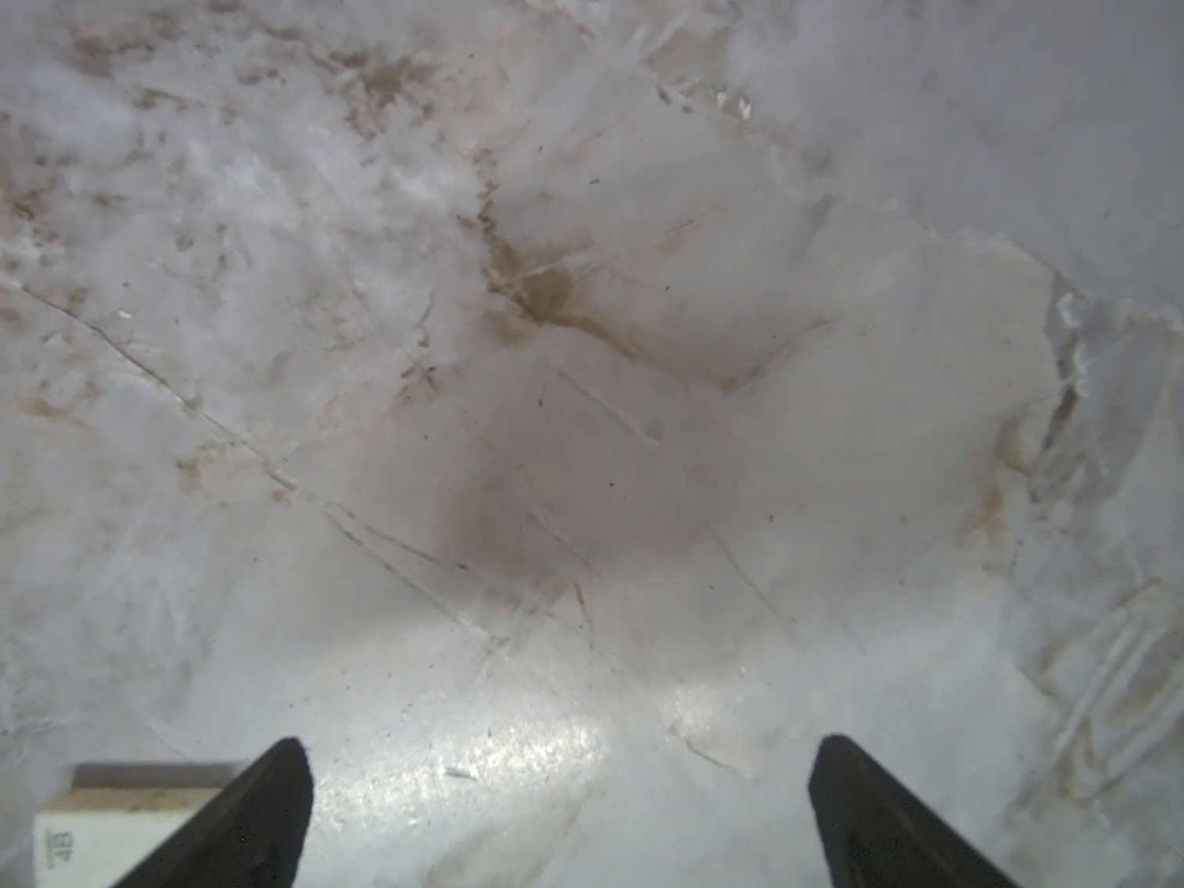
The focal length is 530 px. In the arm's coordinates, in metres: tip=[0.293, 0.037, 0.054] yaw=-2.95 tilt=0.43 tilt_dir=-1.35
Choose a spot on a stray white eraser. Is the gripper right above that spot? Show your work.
Stray white eraser: at (98, 828)
Where the gripper would land: (570, 671)
Offset right in the picture ≈ -0.114 m
Offset up in the picture ≈ -0.034 m
Picture right, in the arm's axes = (cos(yaw), sin(yaw)) = (cos(-2.95), sin(-2.95)) = (-0.982, -0.190)
Picture up, in the arm's axes = (-sin(yaw), cos(yaw)) = (0.190, -0.982)
Move = offset right · picture right + offset up · picture up = -0.114 · (-0.982, -0.190) + (-0.034) · (0.190, -0.982) = (0.105, 0.055) m
Goal = tip + move = (0.293, 0.037) + (0.105, 0.055) = (0.398, 0.092) m
Length of the move = √(0.105² + 0.055²) = 0.119 m
Lined up (within 0.02 m)? 0.119 ≥ 0.02, so no
